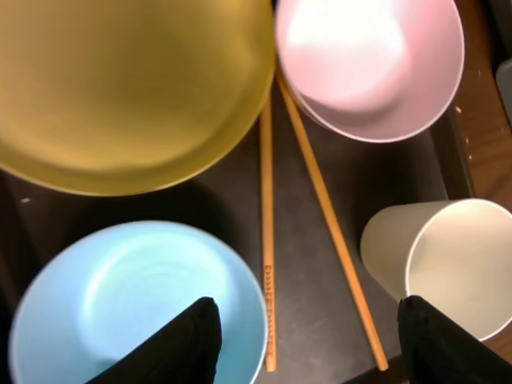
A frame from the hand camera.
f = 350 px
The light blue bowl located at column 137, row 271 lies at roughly 21.3cm from the camera.
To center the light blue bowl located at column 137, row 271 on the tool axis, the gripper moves 10.4cm to the left and 6.5cm down.
